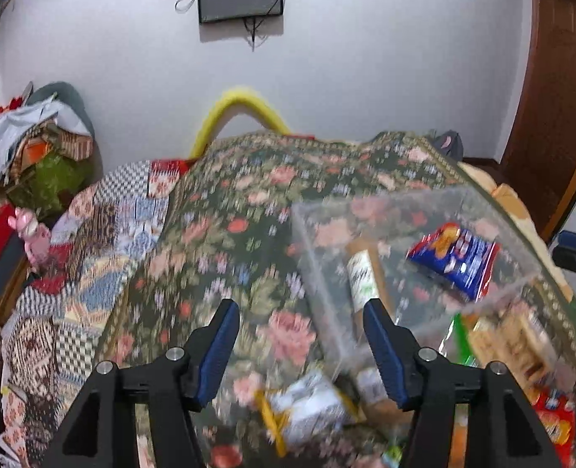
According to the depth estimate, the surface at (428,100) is 133.0 cm from the camera.
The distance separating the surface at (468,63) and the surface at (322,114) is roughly 113.8 cm.
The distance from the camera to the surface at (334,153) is 62.9 cm.
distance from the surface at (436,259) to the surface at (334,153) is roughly 44.5 cm
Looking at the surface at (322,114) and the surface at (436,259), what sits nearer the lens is the surface at (436,259).
